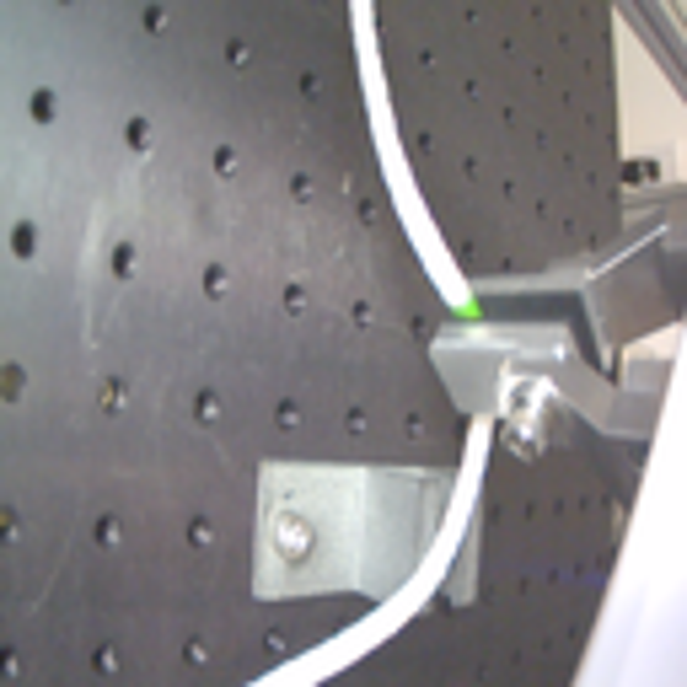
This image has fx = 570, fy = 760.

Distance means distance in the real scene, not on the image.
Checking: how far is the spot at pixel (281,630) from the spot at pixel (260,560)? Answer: Approx. 1.9 cm
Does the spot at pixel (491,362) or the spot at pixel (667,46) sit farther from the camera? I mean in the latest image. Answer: The spot at pixel (667,46)
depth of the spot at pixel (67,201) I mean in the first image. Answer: Approx. 12.2 cm
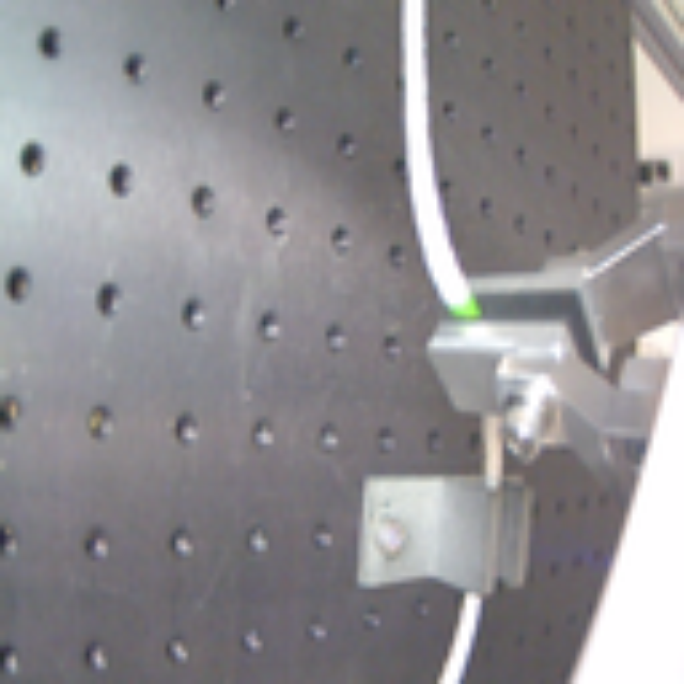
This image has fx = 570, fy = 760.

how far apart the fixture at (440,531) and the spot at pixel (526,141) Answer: Approx. 13.8 cm
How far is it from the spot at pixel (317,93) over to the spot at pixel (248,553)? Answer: Approx. 11.2 cm
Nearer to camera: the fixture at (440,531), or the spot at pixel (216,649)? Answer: The spot at pixel (216,649)
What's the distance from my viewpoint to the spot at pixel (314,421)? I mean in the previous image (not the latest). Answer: Approx. 16.3 cm
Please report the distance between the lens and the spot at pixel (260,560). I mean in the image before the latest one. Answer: Approx. 15.0 cm
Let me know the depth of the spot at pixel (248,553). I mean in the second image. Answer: Approx. 16.7 cm
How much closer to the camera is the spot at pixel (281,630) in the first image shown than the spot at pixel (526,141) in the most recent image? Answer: 9.1 cm
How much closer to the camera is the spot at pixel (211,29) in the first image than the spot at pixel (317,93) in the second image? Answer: 3.5 cm
